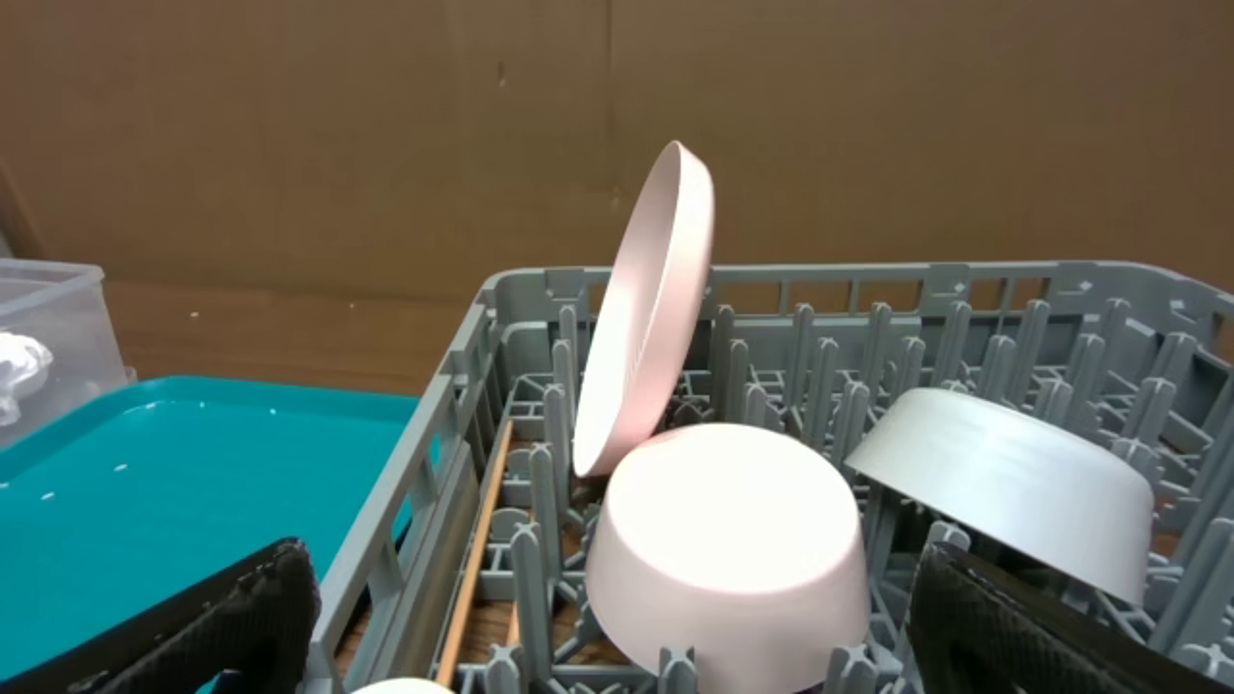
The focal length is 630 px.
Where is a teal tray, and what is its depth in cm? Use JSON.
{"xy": [195, 469], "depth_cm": 41.5}
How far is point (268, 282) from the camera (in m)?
0.731
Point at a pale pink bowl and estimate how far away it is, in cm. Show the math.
Location: (725, 558)
Edge pixels: (589, 559), (862, 559)
Apparent span = 862 - 589 = 273 px
Real span ≈ 10.3 cm
Distance from the camera = focal length * real span / apparent span = 630 * 10.3 / 273 = 23.8 cm
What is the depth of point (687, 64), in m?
0.530
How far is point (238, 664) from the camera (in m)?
0.078
